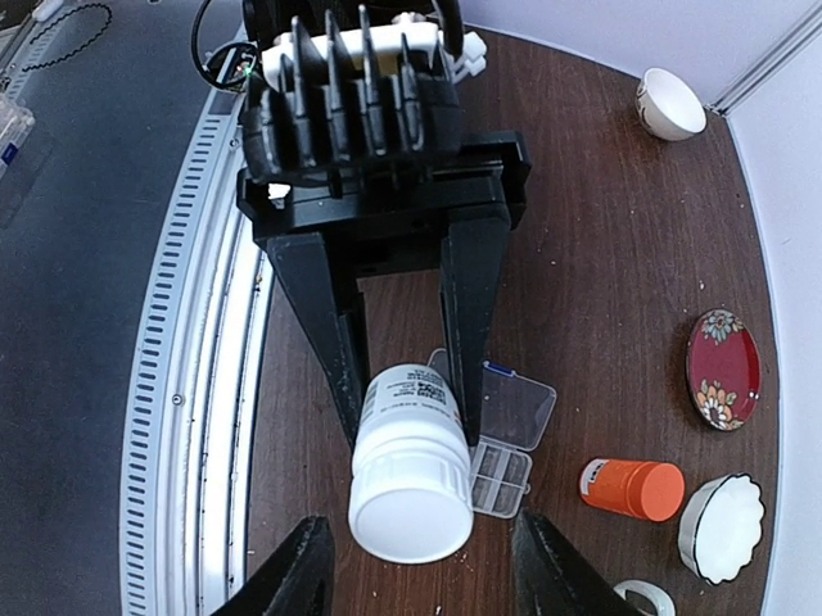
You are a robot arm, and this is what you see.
- Say the red plate @ 723,356 is blown rightward. Does it drift toward the middle or the edge of the image?
= the edge
- If the photo is rotated 180 degrees, on which side of the white bottle @ 409,510 does the orange bottle @ 646,490 appear, left or right?
= left
- If a ripple spread out evenly in all directions from the camera, which object would it pass first, the white bottle @ 409,510 or the orange bottle @ 646,490?
= the white bottle
- Would it be false to say the white bottle @ 409,510 is to the left of the orange bottle @ 646,490 from the camera's view?
= no
